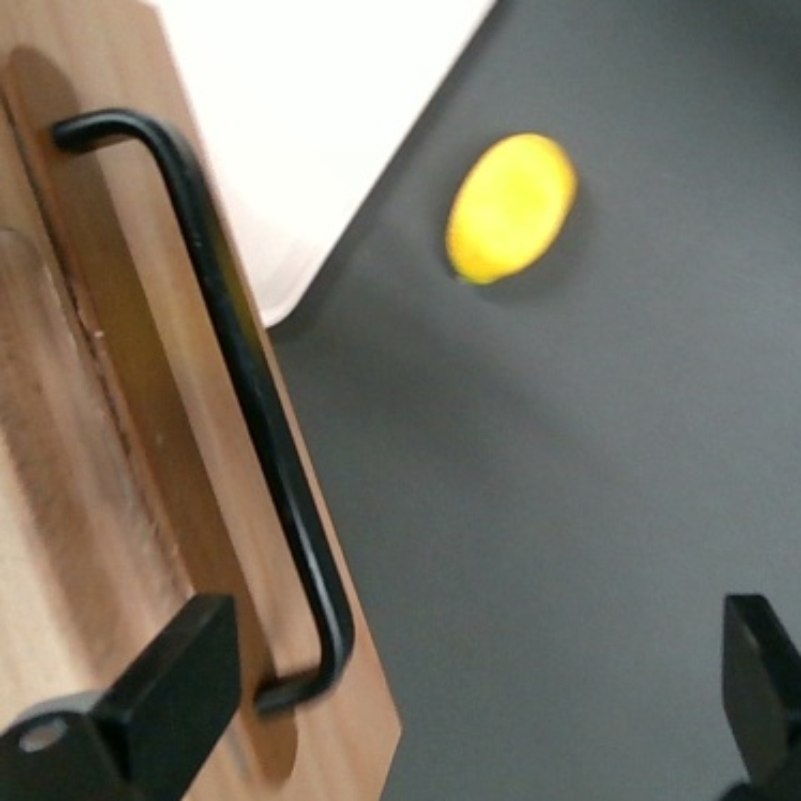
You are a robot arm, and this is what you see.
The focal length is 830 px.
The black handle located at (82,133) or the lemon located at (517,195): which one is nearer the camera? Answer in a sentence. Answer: In this photo, of the black handle located at (82,133) and the lemon located at (517,195), the one closer to the camera is the black handle.
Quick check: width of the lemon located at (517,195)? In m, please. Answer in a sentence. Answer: The lemon located at (517,195) measures 0.057 metres across.
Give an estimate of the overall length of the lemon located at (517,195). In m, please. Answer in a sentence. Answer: In real life, the lemon located at (517,195) is about 0.084 metres long.
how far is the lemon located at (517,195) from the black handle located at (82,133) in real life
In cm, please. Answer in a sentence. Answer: The distance from the black handle located at (82,133) to the lemon located at (517,195) is 27.5 centimetres.
